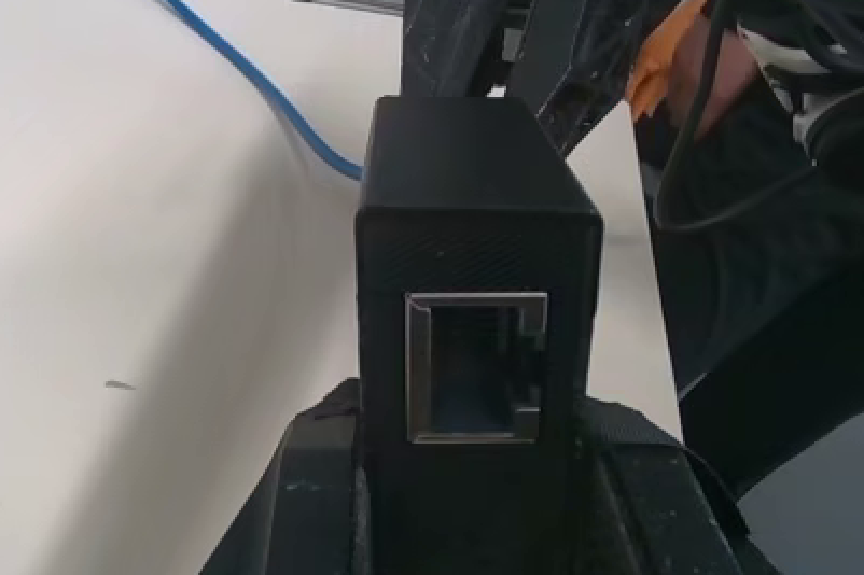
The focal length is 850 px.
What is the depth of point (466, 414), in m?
0.079
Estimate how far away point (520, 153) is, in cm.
9.1
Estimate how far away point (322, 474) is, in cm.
7.5
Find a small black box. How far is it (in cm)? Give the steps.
Pixel: (475, 358)
Edges: (363, 411), (574, 411)
Size in pixels = 574 - 363 = 211 px
Real size ≈ 1.9 cm
Depth = focal length × real size / size in pixels = 850 × 1.9 / 211 = 7.7 cm
